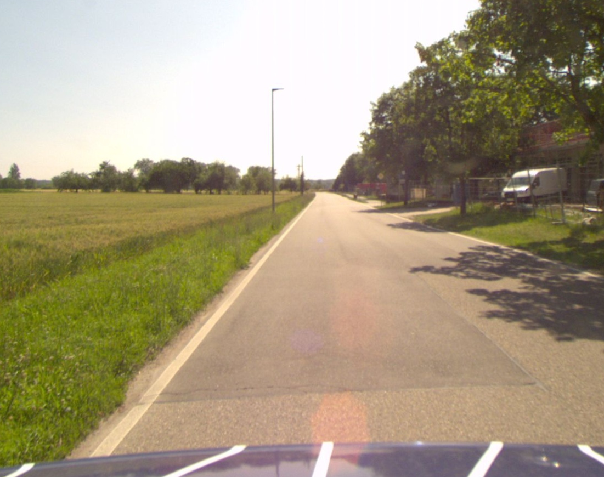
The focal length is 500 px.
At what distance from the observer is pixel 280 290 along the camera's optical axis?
28.0 feet

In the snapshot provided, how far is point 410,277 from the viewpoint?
914cm

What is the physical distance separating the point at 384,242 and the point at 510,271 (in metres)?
5.17

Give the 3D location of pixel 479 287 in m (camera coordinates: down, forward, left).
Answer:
(0.78, 8.21, -2.96)

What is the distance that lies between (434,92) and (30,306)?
2072 centimetres

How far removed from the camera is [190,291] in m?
7.83

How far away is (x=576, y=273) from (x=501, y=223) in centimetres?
937

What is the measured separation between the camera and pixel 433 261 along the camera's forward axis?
10.9 metres

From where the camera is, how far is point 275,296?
816 centimetres

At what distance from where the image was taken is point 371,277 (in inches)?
365

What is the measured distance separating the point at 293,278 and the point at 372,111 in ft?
109

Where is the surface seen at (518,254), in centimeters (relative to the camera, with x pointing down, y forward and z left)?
(38, 1199, -532)

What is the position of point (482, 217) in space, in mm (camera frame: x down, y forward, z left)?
(-924, 21292, -7916)

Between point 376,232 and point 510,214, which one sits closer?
point 376,232

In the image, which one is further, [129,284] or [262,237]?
[262,237]

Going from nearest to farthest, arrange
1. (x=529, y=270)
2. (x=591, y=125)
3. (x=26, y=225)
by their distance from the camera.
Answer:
(x=529, y=270) → (x=591, y=125) → (x=26, y=225)

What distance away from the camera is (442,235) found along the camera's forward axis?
17034 mm

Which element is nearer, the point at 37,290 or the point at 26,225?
the point at 37,290

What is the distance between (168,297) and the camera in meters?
6.94

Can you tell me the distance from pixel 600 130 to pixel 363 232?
27.9 feet

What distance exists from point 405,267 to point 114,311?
18.7 feet

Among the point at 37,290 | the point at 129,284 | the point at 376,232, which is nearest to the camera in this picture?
the point at 37,290

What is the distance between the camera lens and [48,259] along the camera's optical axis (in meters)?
8.81
